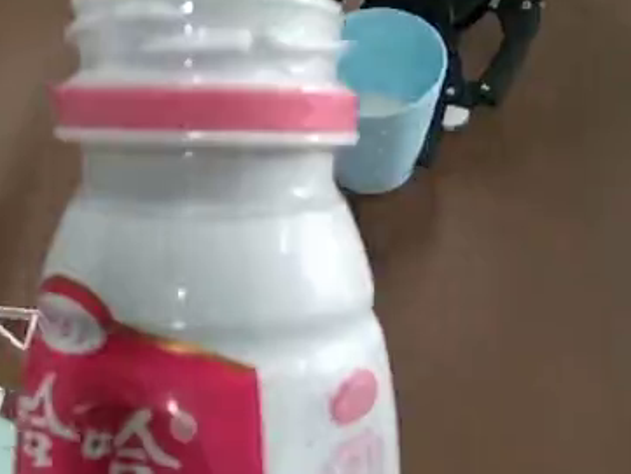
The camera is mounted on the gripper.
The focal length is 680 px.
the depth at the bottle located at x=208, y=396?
Estimated at 0.076m.
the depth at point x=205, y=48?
Estimated at 0.082m.
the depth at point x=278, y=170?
Estimated at 0.084m.
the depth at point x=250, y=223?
Estimated at 0.082m.
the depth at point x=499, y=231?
Estimated at 0.409m.
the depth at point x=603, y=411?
Estimated at 0.349m.
